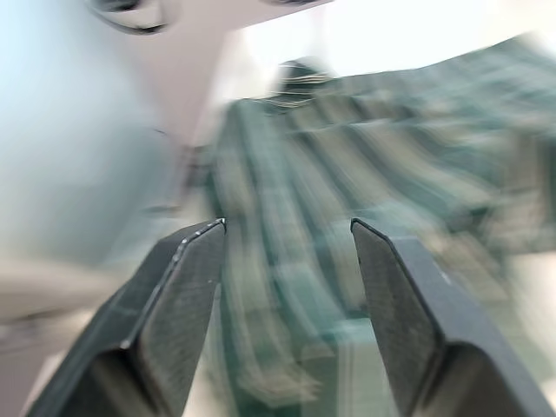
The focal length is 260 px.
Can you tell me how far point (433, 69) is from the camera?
13.21 inches

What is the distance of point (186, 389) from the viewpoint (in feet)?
0.22

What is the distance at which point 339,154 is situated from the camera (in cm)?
26.6

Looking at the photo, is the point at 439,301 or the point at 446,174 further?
the point at 446,174

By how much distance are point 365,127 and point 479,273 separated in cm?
18.4

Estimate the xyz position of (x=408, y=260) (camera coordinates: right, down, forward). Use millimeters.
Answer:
(32, 10, 66)

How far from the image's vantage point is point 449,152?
0.755 feet

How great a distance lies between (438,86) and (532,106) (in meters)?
0.10

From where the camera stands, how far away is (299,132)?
1.002 feet

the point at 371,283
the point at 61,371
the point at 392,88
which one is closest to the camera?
the point at 61,371

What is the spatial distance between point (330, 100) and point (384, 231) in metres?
0.31

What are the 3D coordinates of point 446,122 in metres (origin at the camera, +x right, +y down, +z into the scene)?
(0.162, -0.095, 0.258)

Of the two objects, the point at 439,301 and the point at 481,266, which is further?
the point at 481,266

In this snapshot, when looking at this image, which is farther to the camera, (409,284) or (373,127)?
(373,127)

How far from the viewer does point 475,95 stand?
0.28 m

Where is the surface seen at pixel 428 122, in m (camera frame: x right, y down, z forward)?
(0.148, -0.097, 0.265)

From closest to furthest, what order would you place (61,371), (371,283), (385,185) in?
(61,371) < (371,283) < (385,185)

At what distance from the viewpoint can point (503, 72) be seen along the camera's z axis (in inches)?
11.63

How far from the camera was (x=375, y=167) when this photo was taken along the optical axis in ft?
0.79

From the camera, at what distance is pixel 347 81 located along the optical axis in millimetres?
362

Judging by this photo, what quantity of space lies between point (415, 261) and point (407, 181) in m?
0.17
